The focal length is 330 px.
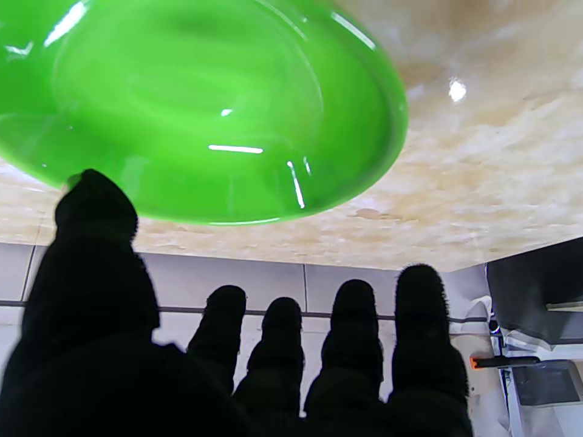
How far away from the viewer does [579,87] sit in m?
0.18

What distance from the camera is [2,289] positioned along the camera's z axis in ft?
1.60

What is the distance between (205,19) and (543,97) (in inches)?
7.27

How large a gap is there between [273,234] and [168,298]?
25.3cm

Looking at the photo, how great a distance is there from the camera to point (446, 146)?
237 mm

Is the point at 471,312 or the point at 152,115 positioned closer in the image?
the point at 152,115

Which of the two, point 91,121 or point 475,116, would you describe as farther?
point 475,116

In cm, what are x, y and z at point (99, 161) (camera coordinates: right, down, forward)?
(-10.7, -3.2, 18.0)

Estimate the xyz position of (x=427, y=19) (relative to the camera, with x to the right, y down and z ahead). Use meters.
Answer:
(0.058, -0.085, 0.146)

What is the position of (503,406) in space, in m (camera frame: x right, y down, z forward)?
(0.409, 0.365, 0.647)

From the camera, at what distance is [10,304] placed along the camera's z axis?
0.48 m

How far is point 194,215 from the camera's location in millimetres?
211

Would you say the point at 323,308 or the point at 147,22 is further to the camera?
the point at 323,308

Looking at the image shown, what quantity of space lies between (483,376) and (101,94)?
78.4 centimetres

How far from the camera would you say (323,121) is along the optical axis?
0.18 m

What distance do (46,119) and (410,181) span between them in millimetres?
257

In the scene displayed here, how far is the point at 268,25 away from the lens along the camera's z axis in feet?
0.47

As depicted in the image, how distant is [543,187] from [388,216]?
5.35 inches

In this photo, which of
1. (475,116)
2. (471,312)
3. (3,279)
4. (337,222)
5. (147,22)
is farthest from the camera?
(471,312)

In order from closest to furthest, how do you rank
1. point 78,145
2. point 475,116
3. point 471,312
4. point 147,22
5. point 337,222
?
1. point 147,22
2. point 78,145
3. point 475,116
4. point 337,222
5. point 471,312

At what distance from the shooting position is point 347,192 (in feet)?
0.63

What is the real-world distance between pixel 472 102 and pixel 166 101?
17.2 cm

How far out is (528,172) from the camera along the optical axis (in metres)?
0.27
